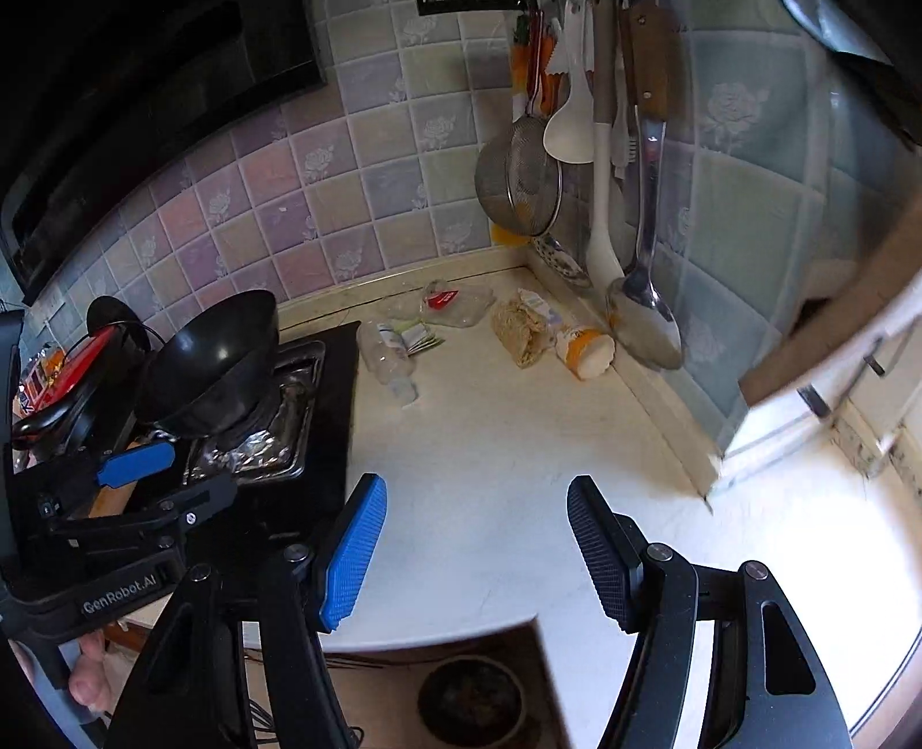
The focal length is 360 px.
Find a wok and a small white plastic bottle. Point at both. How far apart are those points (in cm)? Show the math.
Wok: at (209, 375), depth: about 41.4 cm
Small white plastic bottle: at (382, 347), depth: about 43.8 cm
Offset across the image: about 26.7 cm
Depth offset = 43.8 - 41.4 = 2.4 cm
Distance = sqrt(offset across the image^2 + depth offset^2) = sqrt(26.7^2 + 2.4^2) = 26.8 cm
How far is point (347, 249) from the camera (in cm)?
56.9
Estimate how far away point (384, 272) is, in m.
0.613
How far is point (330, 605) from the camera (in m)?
0.064
